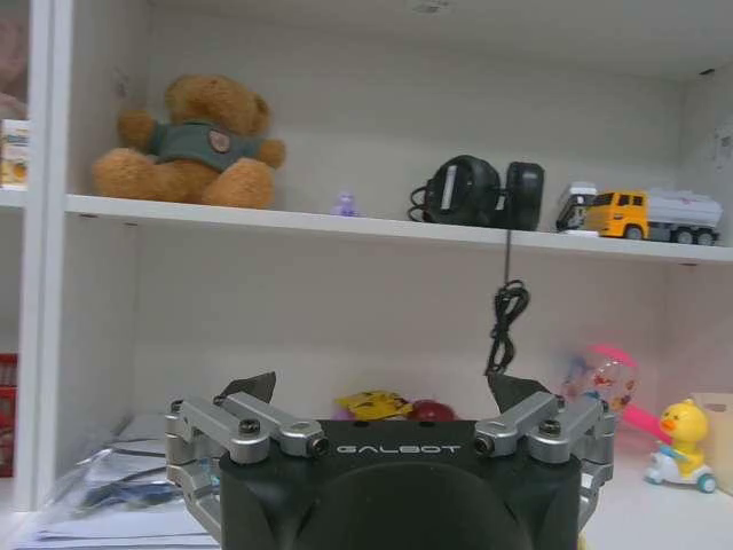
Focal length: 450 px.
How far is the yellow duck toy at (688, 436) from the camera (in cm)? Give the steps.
Actual span ~ 11.3 cm
Opposite edges: (681, 482), (694, 403)
Span in the image = sqrt((694 - 681)**2 + (482 - 403)**2) = 80 px
Distance = focal length * actual span / span in the image = 450 * 11.3 / 80 = 63.6 cm
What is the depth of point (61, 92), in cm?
47.0
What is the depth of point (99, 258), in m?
0.567
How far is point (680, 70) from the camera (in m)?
0.785
